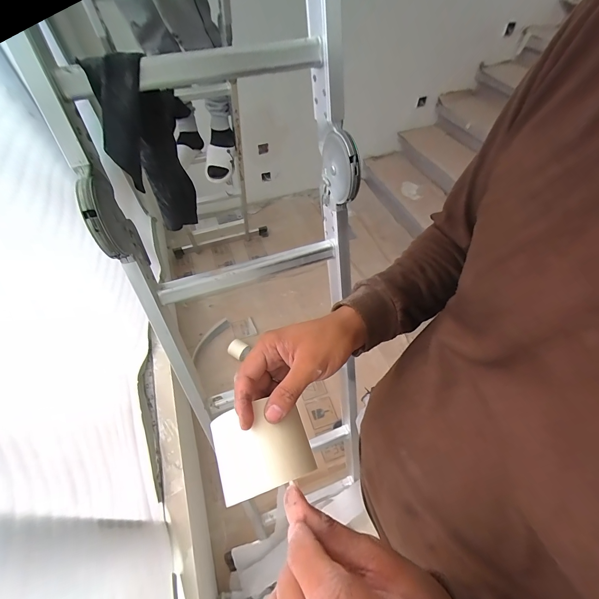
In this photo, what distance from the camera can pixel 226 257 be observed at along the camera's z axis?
1955 mm

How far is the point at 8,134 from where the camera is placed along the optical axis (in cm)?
67.4

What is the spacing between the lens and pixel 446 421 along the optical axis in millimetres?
254

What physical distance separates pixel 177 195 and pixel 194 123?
0.871 meters

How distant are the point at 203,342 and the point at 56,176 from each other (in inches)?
33.82

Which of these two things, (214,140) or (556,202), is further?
(214,140)

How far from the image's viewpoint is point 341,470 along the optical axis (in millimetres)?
1174

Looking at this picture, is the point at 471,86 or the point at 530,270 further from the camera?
the point at 471,86

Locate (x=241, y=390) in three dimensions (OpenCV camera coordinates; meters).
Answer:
(-0.052, 0.081, 0.269)

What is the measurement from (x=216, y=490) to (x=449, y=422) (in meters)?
1.145

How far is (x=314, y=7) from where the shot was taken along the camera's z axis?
367 millimetres

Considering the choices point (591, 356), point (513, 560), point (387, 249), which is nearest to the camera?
point (591, 356)

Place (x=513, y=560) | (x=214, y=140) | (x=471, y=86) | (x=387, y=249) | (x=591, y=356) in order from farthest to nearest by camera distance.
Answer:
(x=471, y=86) → (x=387, y=249) → (x=214, y=140) → (x=513, y=560) → (x=591, y=356)

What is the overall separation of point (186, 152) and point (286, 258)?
888mm

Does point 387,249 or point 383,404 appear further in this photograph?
point 387,249

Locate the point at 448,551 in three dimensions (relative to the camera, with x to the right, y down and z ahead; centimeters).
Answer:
(12.1, 20.5, 24.6)

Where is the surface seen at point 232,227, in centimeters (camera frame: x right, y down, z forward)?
(-40.4, -43.5, 183.0)

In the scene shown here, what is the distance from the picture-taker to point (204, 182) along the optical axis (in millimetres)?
1320

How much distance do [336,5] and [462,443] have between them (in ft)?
1.563

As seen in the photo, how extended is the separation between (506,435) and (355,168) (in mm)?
340

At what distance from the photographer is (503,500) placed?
0.681ft

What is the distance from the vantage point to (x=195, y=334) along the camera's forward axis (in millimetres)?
1506

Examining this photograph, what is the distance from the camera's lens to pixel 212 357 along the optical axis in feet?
4.552
